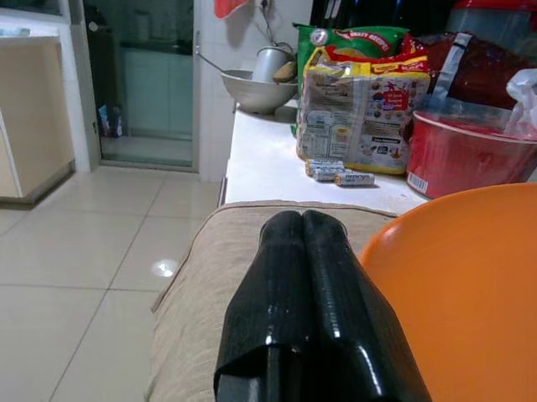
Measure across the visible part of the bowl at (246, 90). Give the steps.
True span ≈ 11.9 cm
Opposite edges: (225, 85), (287, 101)
Span in the image = sqrt((287 - 225)^2 + (101 - 85)^2) = 64 px
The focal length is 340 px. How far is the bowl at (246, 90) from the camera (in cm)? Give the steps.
Distance from the camera = focal length * true span / span in the image = 340 * 11.9 / 64 = 63.2 cm
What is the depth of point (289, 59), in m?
0.574
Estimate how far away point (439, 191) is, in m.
0.370
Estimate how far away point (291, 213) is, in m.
0.099
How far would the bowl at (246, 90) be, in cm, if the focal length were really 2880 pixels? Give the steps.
Distance from the camera = focal length * true span / span in the image = 2880 * 11.9 / 64 = 535.5 cm
